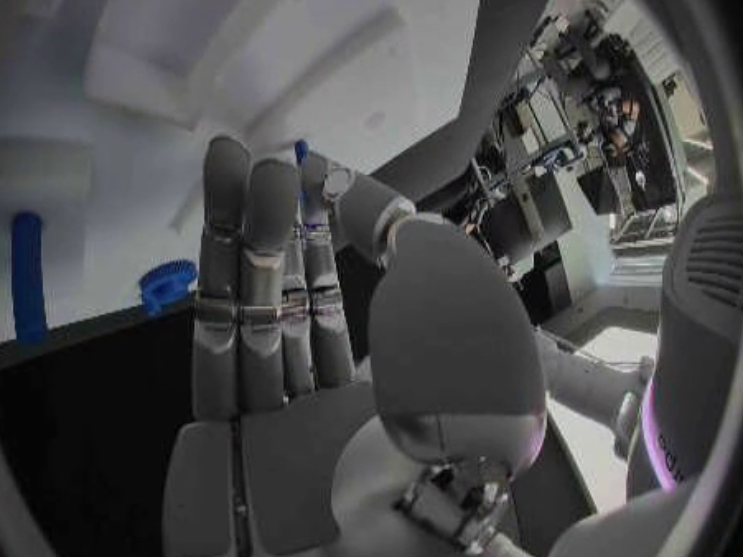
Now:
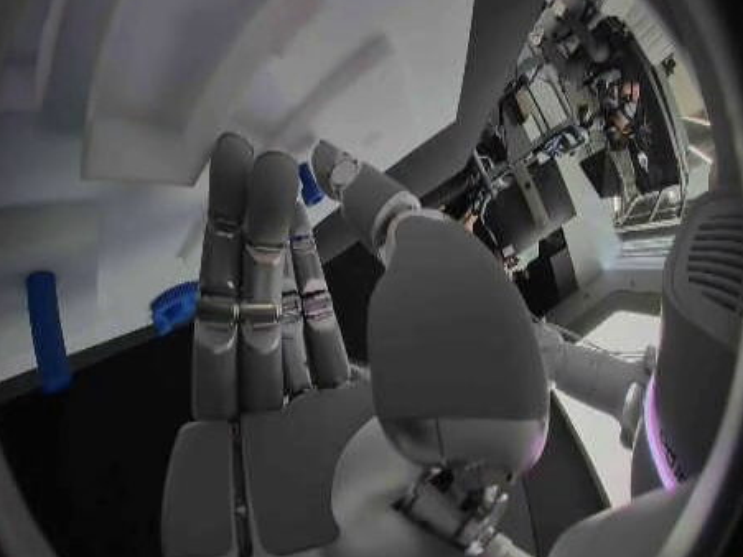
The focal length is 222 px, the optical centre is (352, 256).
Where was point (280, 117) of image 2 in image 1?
[288, 78]
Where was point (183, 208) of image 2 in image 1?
[180, 170]
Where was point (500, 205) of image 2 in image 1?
[496, 215]
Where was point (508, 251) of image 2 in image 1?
[503, 261]
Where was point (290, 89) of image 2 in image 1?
[301, 48]
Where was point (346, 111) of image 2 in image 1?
[354, 83]
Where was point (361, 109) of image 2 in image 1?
[369, 85]
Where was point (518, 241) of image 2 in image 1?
[513, 252]
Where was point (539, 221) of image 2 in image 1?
[535, 233]
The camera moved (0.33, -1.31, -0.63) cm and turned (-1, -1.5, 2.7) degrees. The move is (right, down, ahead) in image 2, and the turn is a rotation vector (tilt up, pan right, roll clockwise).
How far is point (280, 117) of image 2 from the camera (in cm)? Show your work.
Match in image 1: (288, 78)
Lens distortion: too large to triangulate
Depth by eye ≈ 8.9 cm
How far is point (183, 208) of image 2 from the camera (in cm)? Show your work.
Match in image 1: (180, 170)
Lens distortion: too large to triangulate
Depth by eye ≈ 9.9 cm
